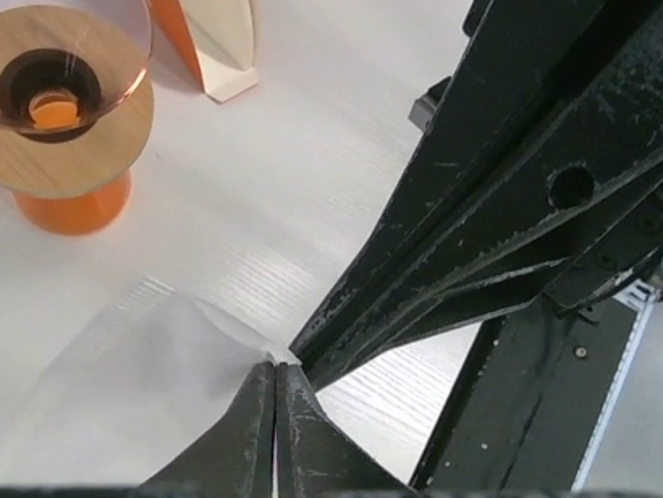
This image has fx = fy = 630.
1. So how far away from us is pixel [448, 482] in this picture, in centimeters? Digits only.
51.6
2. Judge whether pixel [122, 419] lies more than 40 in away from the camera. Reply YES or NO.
NO
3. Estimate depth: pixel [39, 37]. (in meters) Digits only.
0.370
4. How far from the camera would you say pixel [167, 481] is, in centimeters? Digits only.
7.8
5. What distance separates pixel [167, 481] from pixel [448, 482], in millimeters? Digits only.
481
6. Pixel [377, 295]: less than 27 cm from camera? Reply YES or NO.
YES
